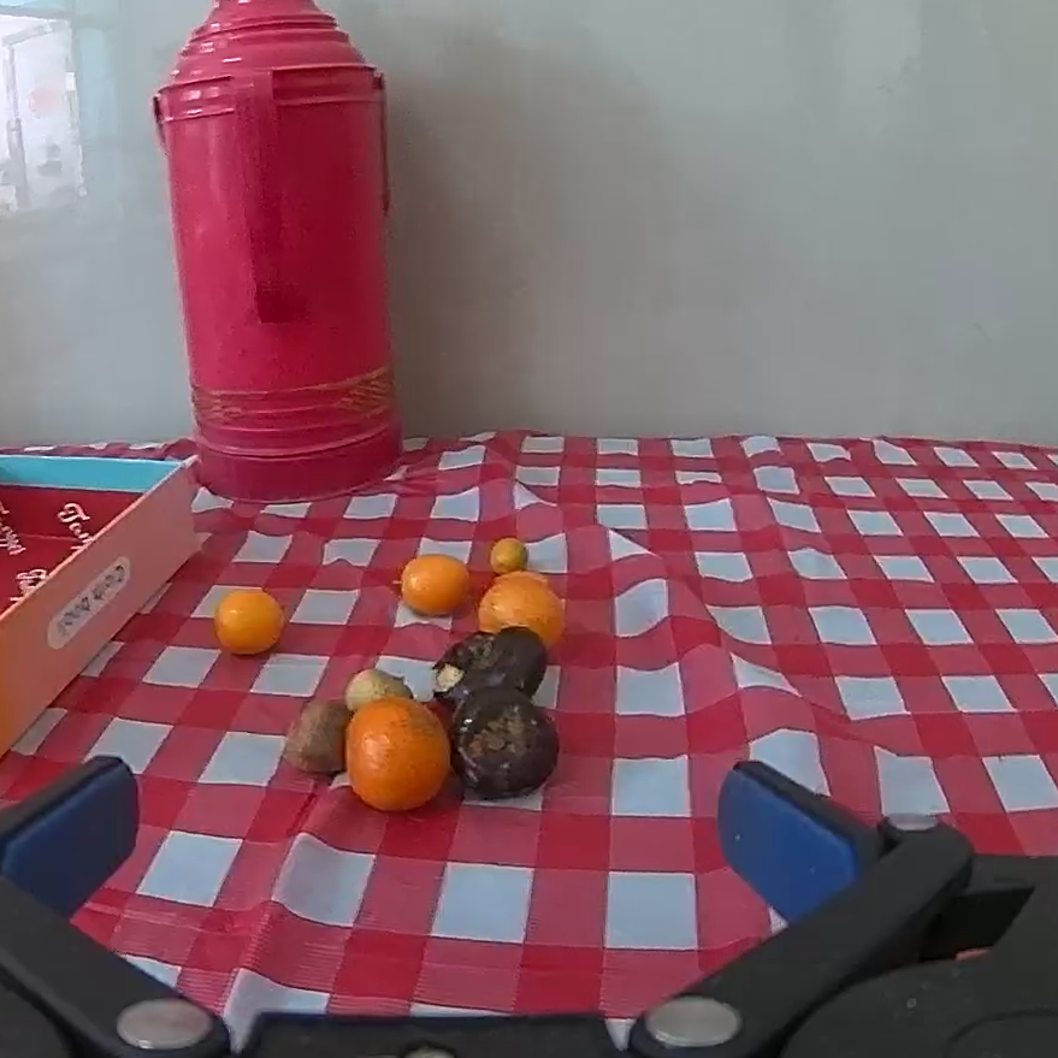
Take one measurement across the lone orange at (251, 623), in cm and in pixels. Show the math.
Physical size ≈ 3.6 cm
Endpoints: (212, 623), (285, 623)
Size in pixels = 285 − 212 = 73 px
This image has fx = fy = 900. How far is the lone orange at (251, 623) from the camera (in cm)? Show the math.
Depth = focal length × physical size / size in pixels = 900 × 3.6 / 73 = 44.4 cm
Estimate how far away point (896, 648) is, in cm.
40.9
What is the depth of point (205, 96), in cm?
49.5
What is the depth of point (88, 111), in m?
0.657
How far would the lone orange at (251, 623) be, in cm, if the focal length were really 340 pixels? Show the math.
Depth = focal length × physical size / size in pixels = 340 × 3.6 / 73 = 16.8 cm
